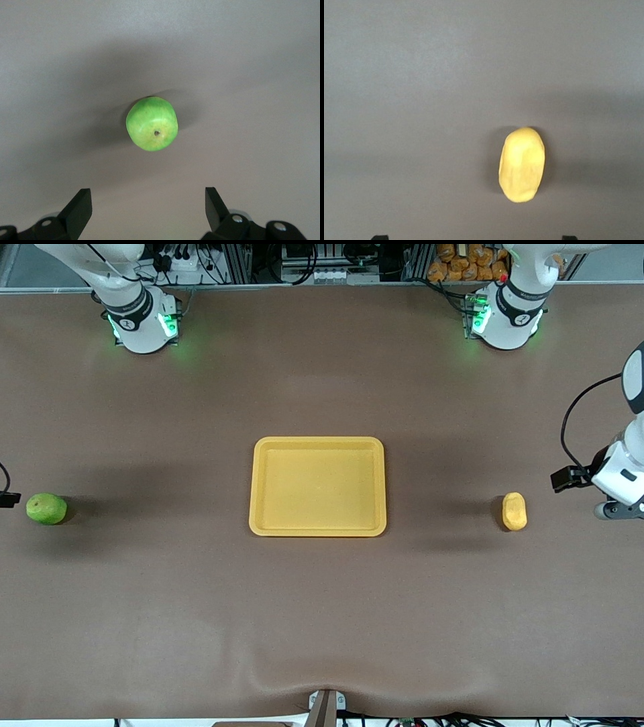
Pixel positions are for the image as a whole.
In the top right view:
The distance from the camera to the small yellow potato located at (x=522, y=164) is 0.32 metres.
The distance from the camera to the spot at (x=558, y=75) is 0.36 metres.
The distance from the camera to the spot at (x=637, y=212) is 0.37 metres.
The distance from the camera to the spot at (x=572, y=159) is 0.37 metres.
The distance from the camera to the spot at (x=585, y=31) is 0.35 metres.
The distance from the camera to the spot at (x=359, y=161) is 0.41 metres.
